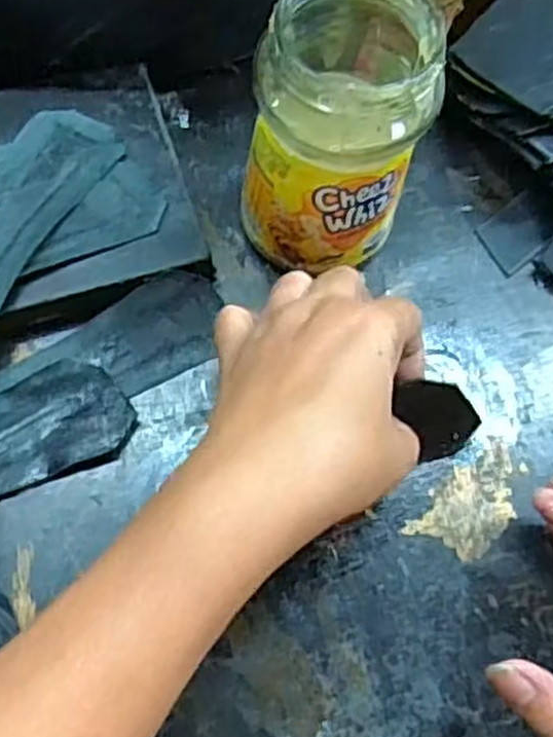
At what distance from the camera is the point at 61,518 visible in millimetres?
354

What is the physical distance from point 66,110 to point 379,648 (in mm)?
306

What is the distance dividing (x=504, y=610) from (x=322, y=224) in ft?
0.63

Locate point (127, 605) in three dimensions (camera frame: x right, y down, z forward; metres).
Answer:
(-0.045, 0.072, 0.235)

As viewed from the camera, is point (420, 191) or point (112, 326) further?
point (420, 191)

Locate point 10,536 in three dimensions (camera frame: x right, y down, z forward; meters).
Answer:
(-0.120, 0.076, 0.349)

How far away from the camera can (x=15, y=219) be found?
1.237ft

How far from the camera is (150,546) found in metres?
0.25

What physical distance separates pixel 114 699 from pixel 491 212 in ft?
1.06

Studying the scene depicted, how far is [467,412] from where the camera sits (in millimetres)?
371

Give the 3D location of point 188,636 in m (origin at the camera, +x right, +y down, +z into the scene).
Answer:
(-0.027, 0.082, 0.239)

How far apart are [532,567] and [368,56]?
24.1 centimetres

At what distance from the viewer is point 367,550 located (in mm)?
359

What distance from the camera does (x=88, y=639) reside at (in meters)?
0.23

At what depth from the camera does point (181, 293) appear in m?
0.39

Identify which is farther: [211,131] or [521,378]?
[211,131]

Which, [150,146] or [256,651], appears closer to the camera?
[256,651]

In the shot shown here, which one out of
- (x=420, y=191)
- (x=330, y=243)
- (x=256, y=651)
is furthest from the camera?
(x=420, y=191)

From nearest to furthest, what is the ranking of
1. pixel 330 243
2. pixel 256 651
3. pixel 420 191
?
pixel 256 651
pixel 330 243
pixel 420 191

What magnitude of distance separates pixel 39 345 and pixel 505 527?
0.24 m

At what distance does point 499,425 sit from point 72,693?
0.24 m

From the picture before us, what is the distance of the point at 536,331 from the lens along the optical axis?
1.351 feet

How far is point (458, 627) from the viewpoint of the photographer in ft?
1.15
